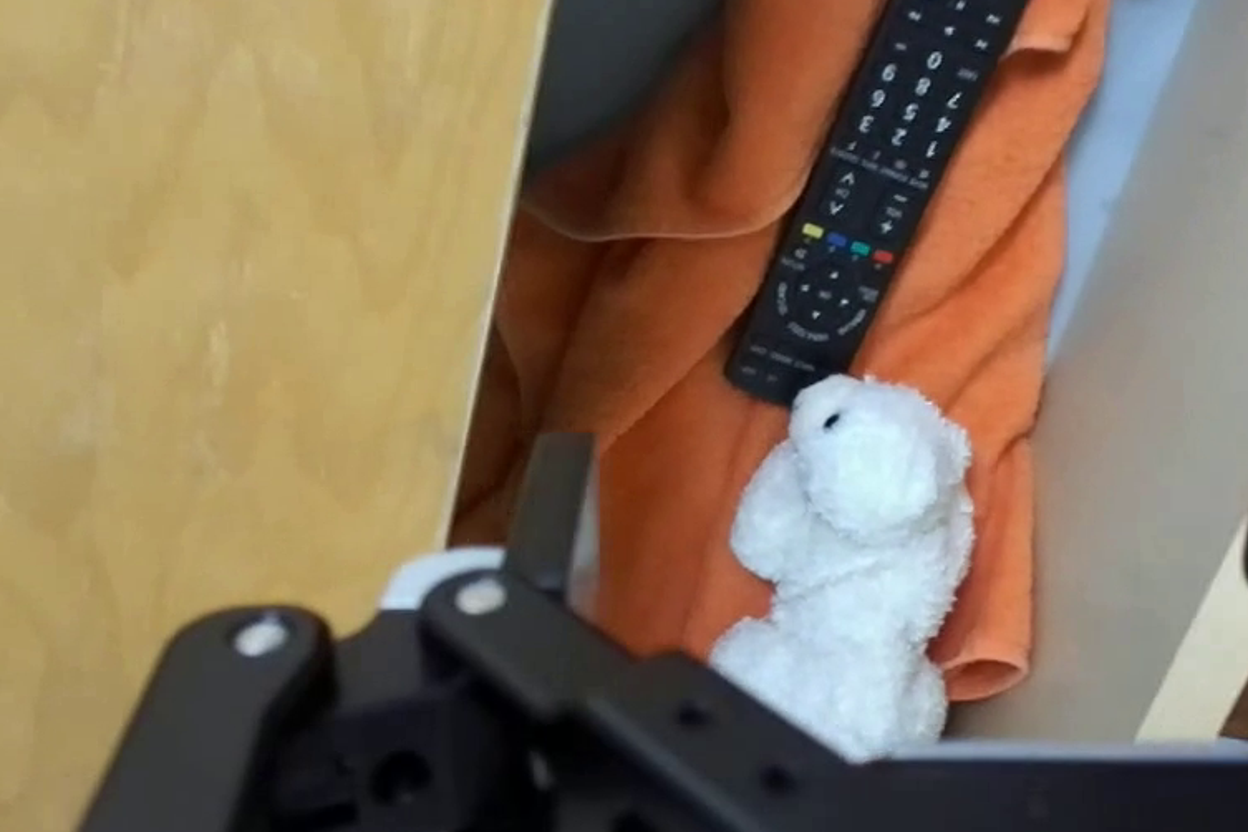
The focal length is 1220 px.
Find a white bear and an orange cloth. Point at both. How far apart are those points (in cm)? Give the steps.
White bear: at (852, 556), depth ≈ 48.4 cm
Orange cloth: at (645, 325), depth ≈ 48.7 cm
Gap across the image ≈ 12.3 cm
Depth gap = 48.7 - 48.4 = 0.3 cm
Straight-line distance = √(gap across the image² + depth gap²) = √(12.3² + 0.3²) = 12.3 cm
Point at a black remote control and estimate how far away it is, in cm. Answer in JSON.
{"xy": [894, 133], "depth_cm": 46.9}
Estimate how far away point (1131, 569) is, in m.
0.447
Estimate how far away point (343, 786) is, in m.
0.112
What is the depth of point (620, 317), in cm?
49.0
